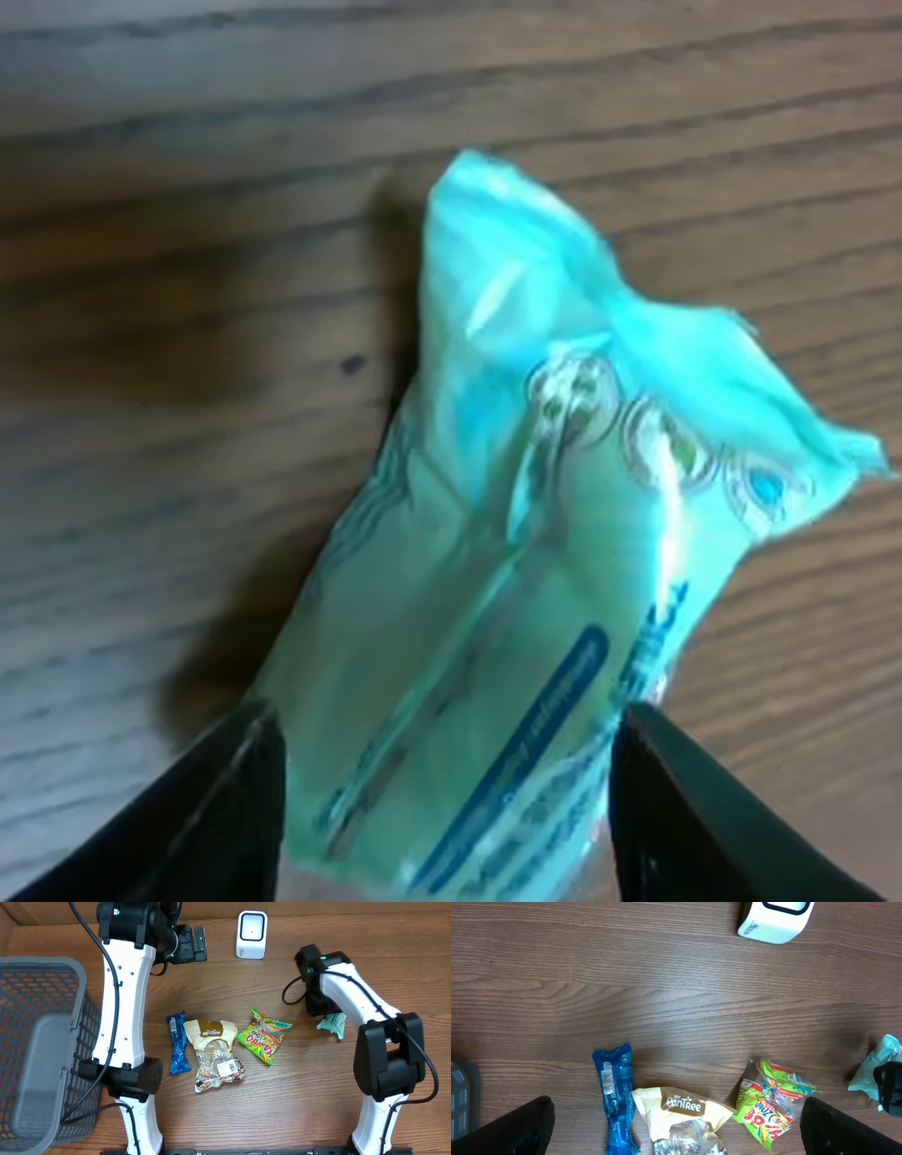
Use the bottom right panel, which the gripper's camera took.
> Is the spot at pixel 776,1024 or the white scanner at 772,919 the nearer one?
the white scanner at 772,919
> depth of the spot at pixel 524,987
approximately 35 cm
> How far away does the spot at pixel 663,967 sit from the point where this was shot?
approximately 37 cm
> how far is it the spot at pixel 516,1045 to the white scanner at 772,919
approximately 43 cm
